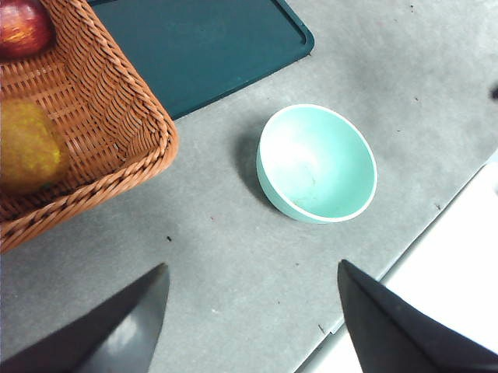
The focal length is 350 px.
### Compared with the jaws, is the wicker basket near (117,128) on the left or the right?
left

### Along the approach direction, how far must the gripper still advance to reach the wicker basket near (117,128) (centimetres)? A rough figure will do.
20

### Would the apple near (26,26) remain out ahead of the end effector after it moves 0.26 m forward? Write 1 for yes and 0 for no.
0

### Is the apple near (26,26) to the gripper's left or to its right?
left

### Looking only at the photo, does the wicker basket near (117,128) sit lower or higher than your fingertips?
higher

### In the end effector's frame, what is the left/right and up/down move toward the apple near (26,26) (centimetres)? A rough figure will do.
18 to the left, then 9 up

